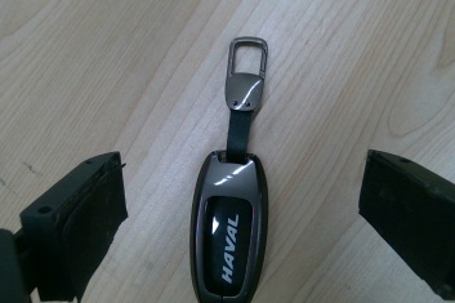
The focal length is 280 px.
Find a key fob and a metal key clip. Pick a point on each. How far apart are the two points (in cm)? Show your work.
Key fob: pixel (228, 228), depth ≈ 15.1 cm
Metal key clip: pixel (244, 83), depth ≈ 15.0 cm
Offset across the image ≈ 7.9 cm
Depth offset = 15.1 - 15.0 = 0.1 cm
Distance = sqrt(offset across the image^2 + depth offset^2) = sqrt(7.9^2 + 0.1^2) = 7.9 cm
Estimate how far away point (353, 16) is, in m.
0.15
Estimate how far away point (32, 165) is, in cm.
18.3
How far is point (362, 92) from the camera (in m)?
0.15
